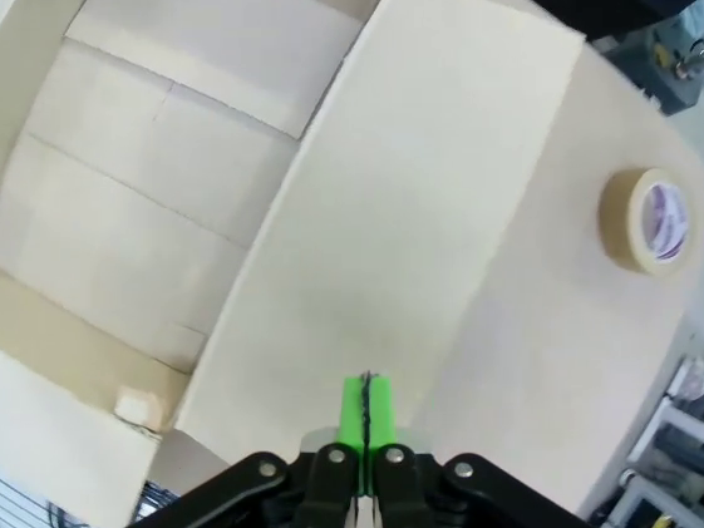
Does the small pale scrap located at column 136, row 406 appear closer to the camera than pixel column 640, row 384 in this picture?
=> yes
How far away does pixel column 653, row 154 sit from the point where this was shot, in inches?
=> around 16.2 in
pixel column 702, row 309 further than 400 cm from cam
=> no
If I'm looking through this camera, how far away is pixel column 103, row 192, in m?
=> around 0.337 m
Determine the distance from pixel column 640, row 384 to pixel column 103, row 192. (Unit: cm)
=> around 59.4 cm
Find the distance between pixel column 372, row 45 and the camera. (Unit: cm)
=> around 26.0 cm
